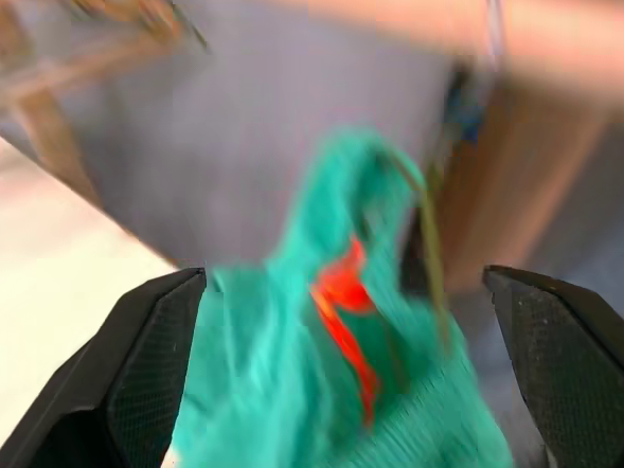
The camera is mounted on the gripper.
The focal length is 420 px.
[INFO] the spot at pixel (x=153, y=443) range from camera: 7.2 cm
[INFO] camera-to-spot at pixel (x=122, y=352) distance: 6.5 cm
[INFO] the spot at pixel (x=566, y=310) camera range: 7.6 cm
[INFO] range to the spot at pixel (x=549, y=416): 8.1 cm
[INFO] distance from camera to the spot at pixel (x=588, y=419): 6.9 cm
